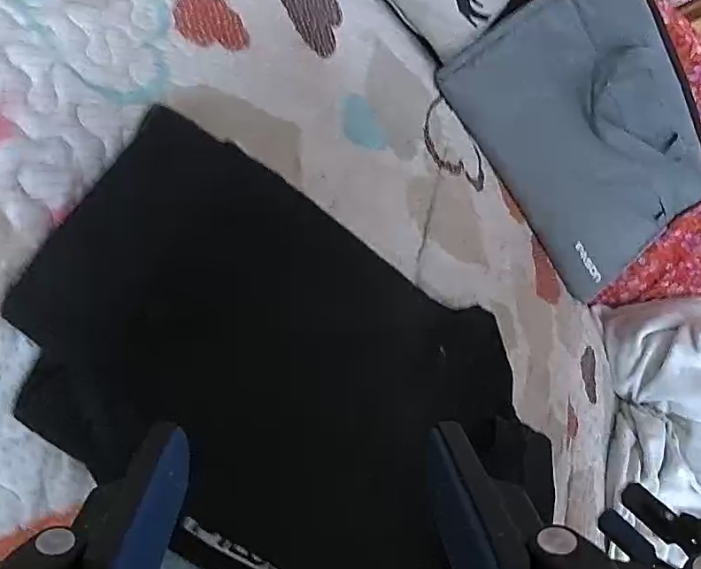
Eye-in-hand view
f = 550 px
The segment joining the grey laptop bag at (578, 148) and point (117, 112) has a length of 54cm.
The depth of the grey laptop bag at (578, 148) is 60cm.
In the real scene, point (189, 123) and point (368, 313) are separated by 14cm, point to point.
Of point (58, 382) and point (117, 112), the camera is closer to point (58, 382).
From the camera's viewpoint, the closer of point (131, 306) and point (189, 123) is point (131, 306).
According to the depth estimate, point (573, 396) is 61cm from the camera.
